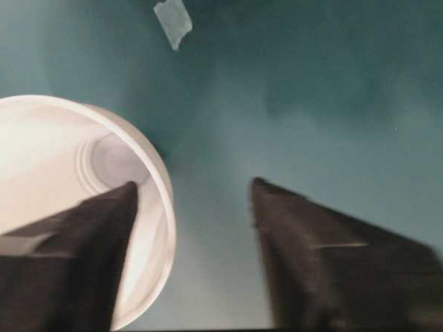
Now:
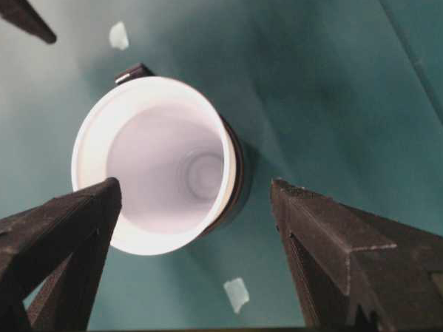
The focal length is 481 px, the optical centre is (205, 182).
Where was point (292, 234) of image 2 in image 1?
on the gripper
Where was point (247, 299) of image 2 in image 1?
[189, 28]
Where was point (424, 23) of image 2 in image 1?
out of view
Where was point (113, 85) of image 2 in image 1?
out of view
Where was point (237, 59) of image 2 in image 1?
out of view
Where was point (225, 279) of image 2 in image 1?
out of view
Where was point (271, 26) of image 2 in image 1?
out of view
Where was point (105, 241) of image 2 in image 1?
on the gripper
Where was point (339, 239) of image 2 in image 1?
on the gripper
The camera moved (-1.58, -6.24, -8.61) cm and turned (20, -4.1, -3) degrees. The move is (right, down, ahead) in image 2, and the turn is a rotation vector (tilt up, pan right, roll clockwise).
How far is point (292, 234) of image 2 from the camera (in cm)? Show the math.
In image 1: it moves with the camera, so can't triangulate
Estimated depth ≈ 13.3 cm
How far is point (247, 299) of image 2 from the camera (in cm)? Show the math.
In image 1: (189, 28)
Lens distortion: small
With the camera's turn undone = (189, 28) rotated by (-20, 4.1, 3) degrees = (227, 201)
Parallax in y = 201 − 299 = -98 px
Pixels from centre = 201 − 182 = 19 px
Depth = (focal length × move down − pixels from centre × move ahead) ÷ parallax = (481 × (-6.24) − 19 × (-8.61)) ÷ (-98) = (-3001.44 − (-163.59)) ÷ (-98) = -2837.85 ÷ (-98) = 29.0 cm
